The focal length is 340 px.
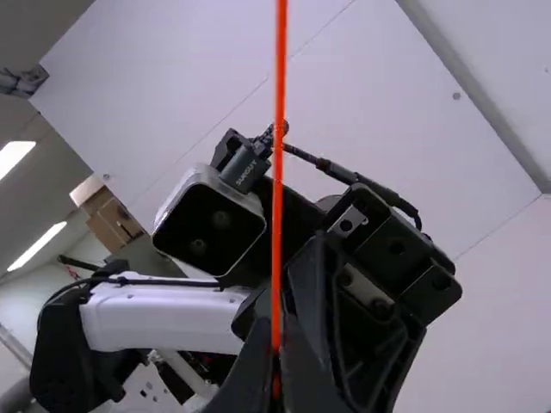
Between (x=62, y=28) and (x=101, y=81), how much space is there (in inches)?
6.31

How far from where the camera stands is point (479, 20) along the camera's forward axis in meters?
0.598

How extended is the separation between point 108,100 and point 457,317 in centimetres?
87.9

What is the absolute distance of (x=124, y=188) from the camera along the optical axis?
812 mm

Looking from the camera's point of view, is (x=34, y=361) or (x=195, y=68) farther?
(x=195, y=68)

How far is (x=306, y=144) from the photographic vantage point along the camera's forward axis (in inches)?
30.40

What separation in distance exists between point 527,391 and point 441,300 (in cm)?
43.9

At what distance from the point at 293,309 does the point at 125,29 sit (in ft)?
2.720

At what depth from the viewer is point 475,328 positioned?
58.7 centimetres

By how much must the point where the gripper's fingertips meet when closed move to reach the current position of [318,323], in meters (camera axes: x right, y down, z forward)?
(0.014, 0.005, 0.024)

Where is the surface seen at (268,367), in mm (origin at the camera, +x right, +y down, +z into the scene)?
(-2, 31, 66)

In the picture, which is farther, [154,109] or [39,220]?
[39,220]

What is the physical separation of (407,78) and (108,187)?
29.07 inches

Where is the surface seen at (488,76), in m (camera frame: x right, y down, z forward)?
(0.434, -0.275, 0.684)

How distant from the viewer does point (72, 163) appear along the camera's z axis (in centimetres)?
340.4

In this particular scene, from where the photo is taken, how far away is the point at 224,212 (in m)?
0.152

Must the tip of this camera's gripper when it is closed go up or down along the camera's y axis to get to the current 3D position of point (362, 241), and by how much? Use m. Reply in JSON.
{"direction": "up", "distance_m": 0.020}

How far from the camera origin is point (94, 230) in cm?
285.9

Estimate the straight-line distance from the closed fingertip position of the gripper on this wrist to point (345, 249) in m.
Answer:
0.077

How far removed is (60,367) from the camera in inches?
11.58

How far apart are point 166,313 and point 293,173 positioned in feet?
1.801

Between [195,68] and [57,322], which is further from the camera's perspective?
[195,68]

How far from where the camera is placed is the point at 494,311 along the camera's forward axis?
1.936 feet

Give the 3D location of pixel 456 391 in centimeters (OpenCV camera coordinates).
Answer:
(27.7, 27.8, 51.4)

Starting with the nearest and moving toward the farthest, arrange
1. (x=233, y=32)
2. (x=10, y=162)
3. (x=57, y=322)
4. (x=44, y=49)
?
(x=57, y=322) → (x=233, y=32) → (x=44, y=49) → (x=10, y=162)

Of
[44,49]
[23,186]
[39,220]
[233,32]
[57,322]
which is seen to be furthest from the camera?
[39,220]

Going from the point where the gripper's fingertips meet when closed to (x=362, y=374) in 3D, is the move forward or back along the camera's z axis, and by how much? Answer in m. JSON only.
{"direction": "forward", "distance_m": 0.040}
